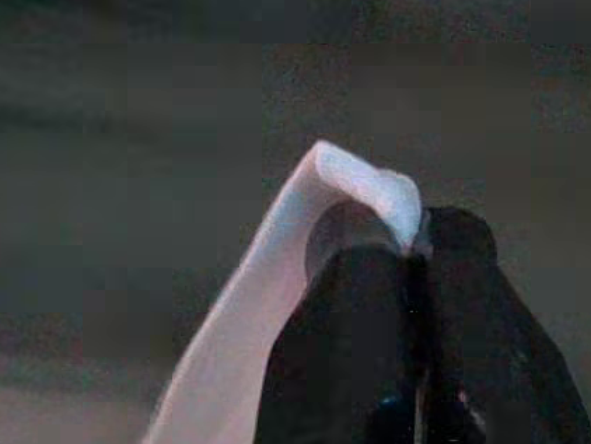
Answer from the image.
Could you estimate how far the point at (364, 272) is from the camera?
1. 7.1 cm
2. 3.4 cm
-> 1. 7.1 cm
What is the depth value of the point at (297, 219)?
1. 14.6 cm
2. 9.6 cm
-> 2. 9.6 cm
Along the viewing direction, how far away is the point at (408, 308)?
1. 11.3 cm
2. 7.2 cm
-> 2. 7.2 cm
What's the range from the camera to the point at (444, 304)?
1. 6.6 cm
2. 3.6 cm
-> 1. 6.6 cm
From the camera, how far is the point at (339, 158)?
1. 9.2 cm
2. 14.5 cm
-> 1. 9.2 cm
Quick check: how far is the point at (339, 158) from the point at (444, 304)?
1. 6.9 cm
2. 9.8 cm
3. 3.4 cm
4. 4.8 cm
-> 3. 3.4 cm
